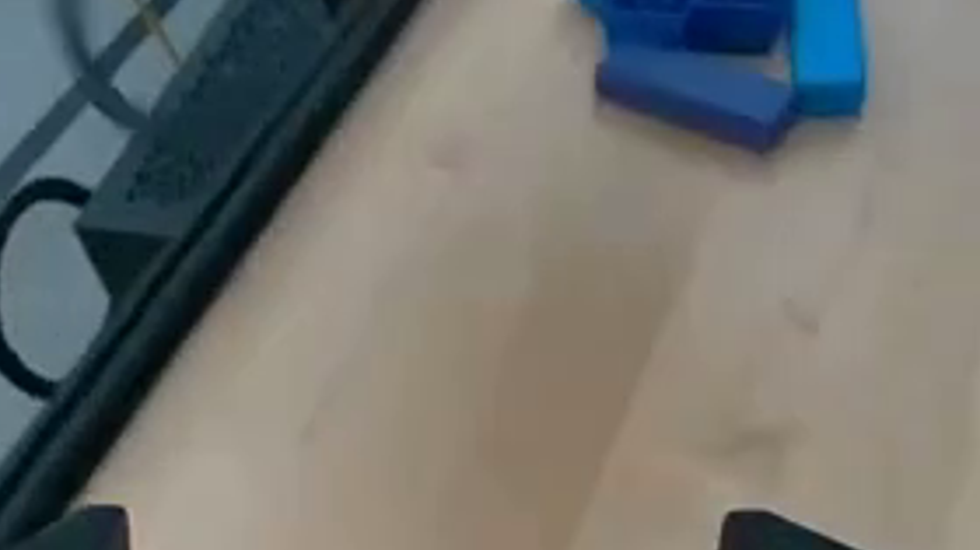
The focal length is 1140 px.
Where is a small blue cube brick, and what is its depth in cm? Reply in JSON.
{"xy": [691, 89], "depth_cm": 42.6}
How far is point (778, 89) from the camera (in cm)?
41.5
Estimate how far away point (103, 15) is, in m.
2.182
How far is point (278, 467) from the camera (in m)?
0.372
